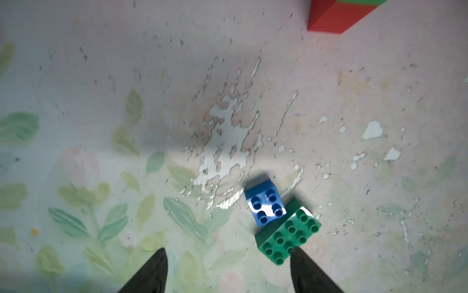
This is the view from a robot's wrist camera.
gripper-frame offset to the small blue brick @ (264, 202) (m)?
Right: 0.036 m, down: 0.024 m and forward: 0.065 m
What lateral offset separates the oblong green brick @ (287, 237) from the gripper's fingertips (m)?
Right: 0.062 m
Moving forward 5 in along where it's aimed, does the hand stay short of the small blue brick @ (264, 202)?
No
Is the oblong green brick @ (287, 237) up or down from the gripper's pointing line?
Down
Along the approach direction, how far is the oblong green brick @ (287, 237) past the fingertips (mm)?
56 mm
